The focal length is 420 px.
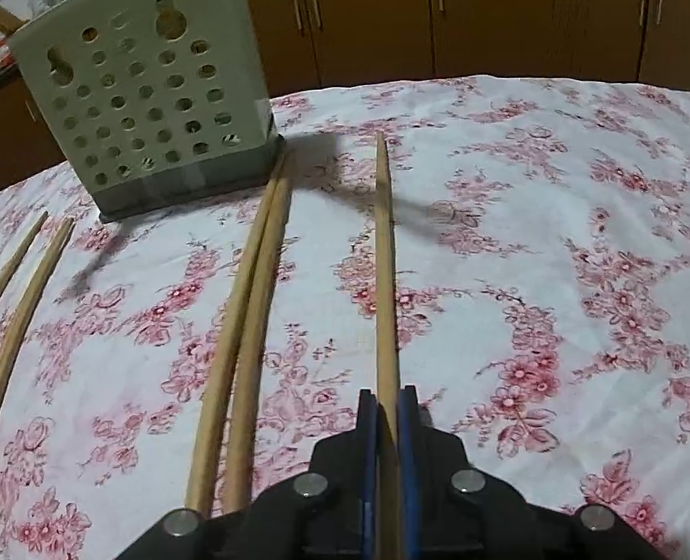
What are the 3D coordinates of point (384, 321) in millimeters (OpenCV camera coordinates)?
(15, 15, 154)

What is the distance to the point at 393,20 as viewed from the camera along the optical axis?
44.62 inches

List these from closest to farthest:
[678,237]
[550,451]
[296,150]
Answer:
1. [550,451]
2. [678,237]
3. [296,150]

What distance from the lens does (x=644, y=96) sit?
0.927ft

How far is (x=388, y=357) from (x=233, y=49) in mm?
162

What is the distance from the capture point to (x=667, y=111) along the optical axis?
0.860ft

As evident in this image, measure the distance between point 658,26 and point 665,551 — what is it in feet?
5.63

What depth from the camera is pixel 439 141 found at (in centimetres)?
24.6

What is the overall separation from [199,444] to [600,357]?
146 millimetres

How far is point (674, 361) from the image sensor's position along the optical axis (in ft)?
0.39

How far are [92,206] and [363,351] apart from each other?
0.800ft

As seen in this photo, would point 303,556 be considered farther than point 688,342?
No

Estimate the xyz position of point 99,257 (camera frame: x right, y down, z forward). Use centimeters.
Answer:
(-15.0, -1.5, 22.4)

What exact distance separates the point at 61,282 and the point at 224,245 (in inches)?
4.56

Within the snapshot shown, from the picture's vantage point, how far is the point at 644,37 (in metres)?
1.04

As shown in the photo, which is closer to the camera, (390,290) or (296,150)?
(390,290)

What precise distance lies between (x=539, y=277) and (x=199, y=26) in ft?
0.64

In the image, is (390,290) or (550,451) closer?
(550,451)

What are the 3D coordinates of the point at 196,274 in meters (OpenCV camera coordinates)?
(-0.072, -0.003, 0.195)

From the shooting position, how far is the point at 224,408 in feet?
0.46

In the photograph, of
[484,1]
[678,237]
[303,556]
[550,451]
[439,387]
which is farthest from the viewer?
[484,1]

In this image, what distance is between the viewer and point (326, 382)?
5.63 inches

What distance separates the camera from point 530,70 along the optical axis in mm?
1224
